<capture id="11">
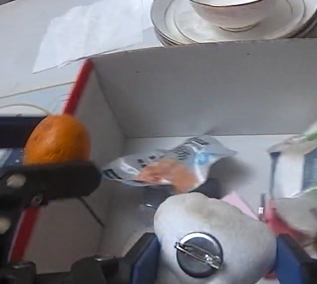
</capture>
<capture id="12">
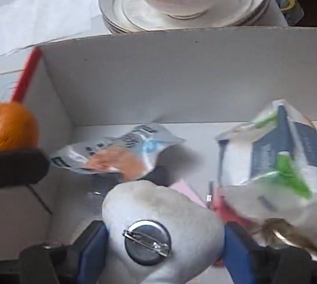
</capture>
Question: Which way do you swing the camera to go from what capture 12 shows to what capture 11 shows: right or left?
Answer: left

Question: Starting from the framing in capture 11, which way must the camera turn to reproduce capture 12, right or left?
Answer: right

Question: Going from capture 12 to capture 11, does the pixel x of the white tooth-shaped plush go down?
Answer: no

